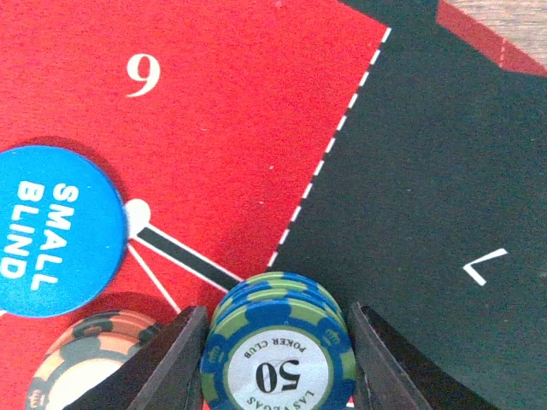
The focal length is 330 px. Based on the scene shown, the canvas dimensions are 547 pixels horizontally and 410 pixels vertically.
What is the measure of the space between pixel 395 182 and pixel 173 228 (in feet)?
0.221

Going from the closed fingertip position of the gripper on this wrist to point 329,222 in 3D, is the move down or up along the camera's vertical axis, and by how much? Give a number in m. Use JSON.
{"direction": "up", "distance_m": 0.029}

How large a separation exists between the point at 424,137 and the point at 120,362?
10.7cm

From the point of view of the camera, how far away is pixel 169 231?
0.321ft

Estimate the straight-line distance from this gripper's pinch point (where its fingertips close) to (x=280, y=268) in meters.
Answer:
0.016

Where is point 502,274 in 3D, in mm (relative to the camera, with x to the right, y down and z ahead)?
(70, 21, 101)

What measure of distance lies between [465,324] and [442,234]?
0.028 metres

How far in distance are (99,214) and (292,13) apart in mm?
82

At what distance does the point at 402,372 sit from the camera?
5.7 cm

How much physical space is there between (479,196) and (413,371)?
6.7 cm

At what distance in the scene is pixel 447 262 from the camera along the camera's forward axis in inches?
3.95

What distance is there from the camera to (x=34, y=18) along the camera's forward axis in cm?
9.7

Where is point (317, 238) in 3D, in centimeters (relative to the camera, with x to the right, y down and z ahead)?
(1.4, 1.0, 9.9)

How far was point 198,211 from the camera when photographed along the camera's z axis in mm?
98

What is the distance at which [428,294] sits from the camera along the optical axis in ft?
0.329

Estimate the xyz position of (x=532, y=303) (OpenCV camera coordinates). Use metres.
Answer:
(0.080, 0.030, 0.101)

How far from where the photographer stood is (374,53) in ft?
0.328

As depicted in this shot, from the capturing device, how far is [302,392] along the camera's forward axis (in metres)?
0.087

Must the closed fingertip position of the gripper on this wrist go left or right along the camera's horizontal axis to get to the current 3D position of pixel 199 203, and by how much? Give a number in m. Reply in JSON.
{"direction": "left", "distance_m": 0.023}

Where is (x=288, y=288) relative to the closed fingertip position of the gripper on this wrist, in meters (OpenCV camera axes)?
(0.003, -0.012, -0.005)

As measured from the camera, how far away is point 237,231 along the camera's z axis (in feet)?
0.323

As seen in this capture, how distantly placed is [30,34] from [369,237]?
0.117 metres
